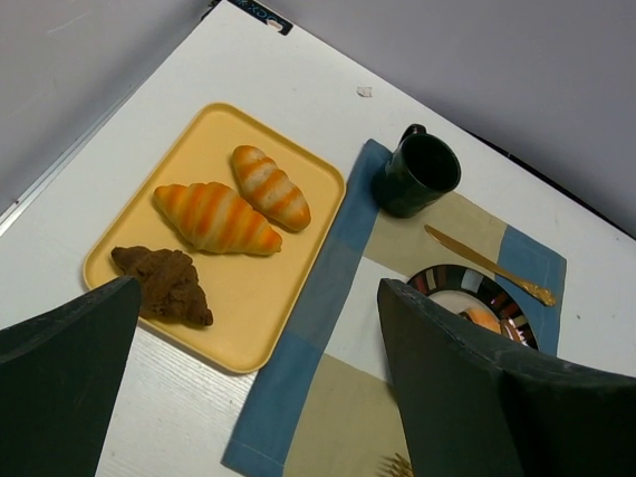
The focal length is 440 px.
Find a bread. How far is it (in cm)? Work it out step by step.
Pixel: (215, 220)
Edge pixels: (217, 253), (219, 183)
Size in pixels = √((219 − 217)² + (253 − 183)²) = 70 px
Physical size ≈ 7.8 cm
Depth = focal length × physical size ÷ size in pixels = 440 × 7.8 ÷ 70 = 49.0 cm
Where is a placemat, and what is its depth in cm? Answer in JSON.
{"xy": [317, 430], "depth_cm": 46.1}
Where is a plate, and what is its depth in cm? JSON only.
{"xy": [458, 287], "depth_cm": 57.6}
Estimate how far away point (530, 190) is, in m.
0.724
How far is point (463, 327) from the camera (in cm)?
9.8
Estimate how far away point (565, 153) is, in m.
0.716
